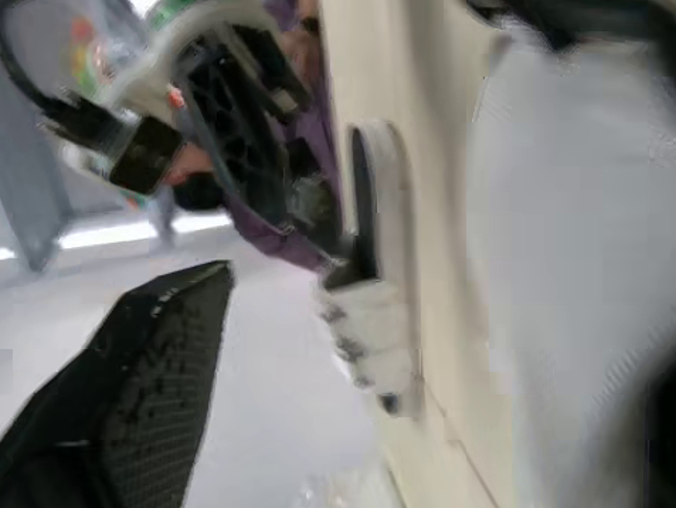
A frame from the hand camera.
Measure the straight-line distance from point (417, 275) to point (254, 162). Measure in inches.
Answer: About 7.9 inches
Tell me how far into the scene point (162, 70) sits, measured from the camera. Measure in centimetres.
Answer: About 24.4 centimetres
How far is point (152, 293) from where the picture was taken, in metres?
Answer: About 0.078 metres
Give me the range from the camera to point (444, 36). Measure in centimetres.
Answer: About 26.7 centimetres
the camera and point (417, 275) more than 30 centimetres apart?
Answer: Yes
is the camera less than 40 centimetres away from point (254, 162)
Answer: Yes
